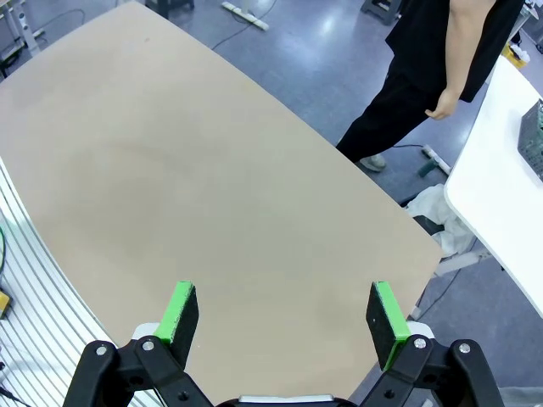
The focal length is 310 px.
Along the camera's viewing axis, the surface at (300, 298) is 21.3 in out.
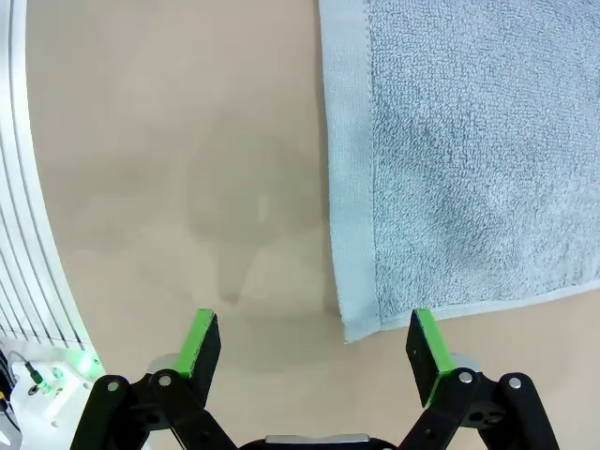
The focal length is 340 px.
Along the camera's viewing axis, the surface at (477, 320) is 6.3 in out.
